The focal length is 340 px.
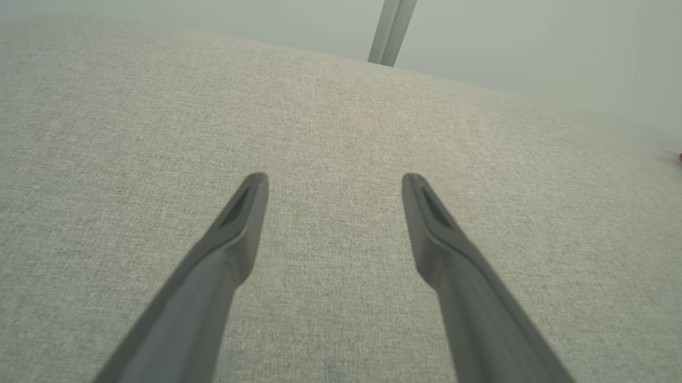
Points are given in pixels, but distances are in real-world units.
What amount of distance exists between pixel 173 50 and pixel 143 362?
0.359 m

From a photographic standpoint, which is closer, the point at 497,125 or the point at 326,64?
the point at 497,125

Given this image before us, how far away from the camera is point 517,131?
1.192 ft

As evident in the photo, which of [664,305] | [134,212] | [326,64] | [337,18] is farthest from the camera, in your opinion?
[337,18]

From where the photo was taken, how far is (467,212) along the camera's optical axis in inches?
9.77

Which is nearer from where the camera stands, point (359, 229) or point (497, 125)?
point (359, 229)

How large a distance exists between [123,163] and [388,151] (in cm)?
19.6

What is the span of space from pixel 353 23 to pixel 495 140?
1.632 ft

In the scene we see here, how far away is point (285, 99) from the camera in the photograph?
0.994ft

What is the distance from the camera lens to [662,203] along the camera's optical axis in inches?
13.04

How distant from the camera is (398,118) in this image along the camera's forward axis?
0.323 meters

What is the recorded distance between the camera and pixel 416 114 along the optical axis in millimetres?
338

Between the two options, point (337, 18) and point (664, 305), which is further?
point (337, 18)

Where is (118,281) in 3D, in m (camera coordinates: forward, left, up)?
(0.161, 0.109, -0.045)

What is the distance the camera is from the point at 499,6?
27.53 inches

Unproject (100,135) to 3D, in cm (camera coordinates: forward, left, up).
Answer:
(22.0, 16.7, 3.9)

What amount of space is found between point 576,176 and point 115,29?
51.3 cm

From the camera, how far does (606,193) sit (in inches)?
12.35

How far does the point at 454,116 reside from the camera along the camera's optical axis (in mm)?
356

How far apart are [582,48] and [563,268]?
784mm

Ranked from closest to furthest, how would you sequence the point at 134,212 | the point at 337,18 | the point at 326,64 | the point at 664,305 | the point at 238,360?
the point at 238,360, the point at 134,212, the point at 664,305, the point at 326,64, the point at 337,18

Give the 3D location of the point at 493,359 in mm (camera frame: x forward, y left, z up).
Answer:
(60, -27, -29)

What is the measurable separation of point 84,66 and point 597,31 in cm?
97.9
